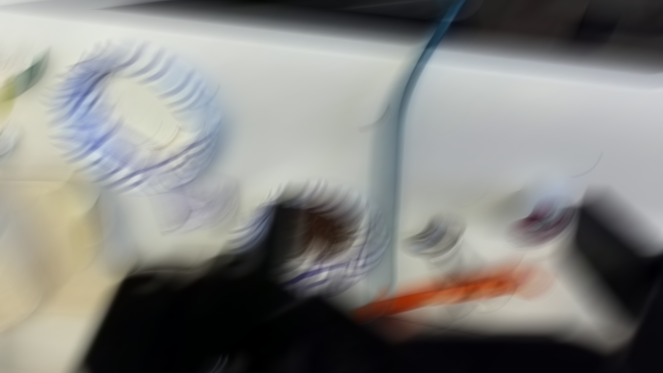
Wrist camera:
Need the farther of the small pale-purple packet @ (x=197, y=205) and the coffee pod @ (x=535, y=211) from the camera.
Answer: The small pale-purple packet.
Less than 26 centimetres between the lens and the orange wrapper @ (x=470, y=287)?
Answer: No.
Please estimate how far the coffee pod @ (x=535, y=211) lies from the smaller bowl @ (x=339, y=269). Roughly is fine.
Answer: 23 centimetres.
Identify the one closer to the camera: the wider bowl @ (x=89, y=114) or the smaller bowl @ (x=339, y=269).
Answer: The wider bowl.
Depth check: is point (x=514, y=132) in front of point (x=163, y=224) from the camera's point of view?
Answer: Yes.
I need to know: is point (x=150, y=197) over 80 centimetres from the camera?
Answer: No.
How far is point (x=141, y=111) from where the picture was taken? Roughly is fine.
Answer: 53 centimetres.
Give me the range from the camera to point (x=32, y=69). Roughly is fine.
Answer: 50 centimetres.
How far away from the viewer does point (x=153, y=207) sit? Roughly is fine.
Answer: 61 centimetres.
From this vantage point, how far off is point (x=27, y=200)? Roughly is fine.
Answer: 62 centimetres.
